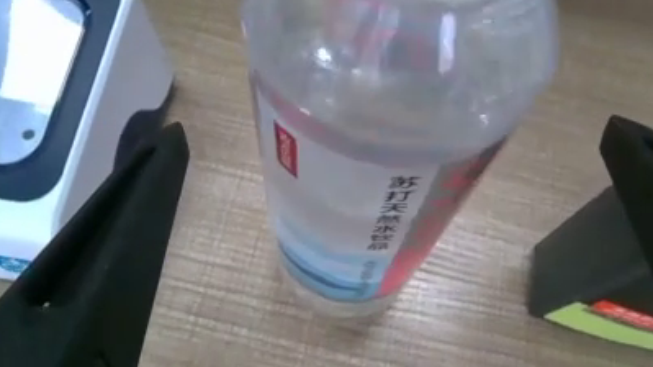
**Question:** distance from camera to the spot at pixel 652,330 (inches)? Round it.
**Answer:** 8 in.

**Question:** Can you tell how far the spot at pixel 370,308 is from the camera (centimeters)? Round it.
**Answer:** 22 cm.

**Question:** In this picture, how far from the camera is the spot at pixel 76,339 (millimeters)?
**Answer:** 75 mm.

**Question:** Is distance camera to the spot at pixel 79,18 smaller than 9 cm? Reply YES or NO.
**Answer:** NO.

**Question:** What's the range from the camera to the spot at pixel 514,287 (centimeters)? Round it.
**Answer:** 25 cm.

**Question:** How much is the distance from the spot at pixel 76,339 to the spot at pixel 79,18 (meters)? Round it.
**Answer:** 0.18 m.

